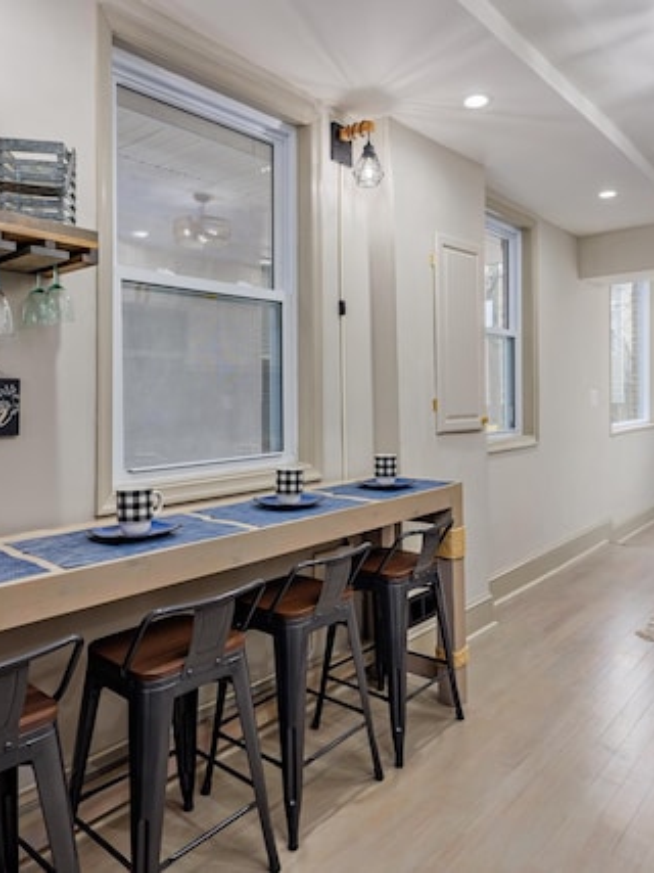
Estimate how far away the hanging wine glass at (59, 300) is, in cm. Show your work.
Edges: (55, 268), (70, 323)
True span ≈ 15.9 cm
Apparent span = sqrt((70 - 55)^2 + (323 - 268)^2) = 57 px
Focal length ≈ 670 px
Distance from the camera = focal length * true span / apparent span = 670 * 15.9 / 57 = 186.9 cm
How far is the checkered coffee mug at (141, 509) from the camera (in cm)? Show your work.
Edges: (138, 488), (138, 535)
True span ≈ 12.9 cm
Apparent span = 535 - 488 = 47 px
Distance from the camera = focal length * true span / apparent span = 670 * 12.9 / 47 = 183.9 cm
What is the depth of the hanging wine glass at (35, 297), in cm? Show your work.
Edges: (37, 274), (40, 326)
True span ≈ 14.7 cm
Apparent span = sqrt((40 - 37)^2 + (326 - 274)^2) = 52 px
Distance from the camera = focal length * true span / apparent span = 670 * 14.7 / 52 = 189.4 cm
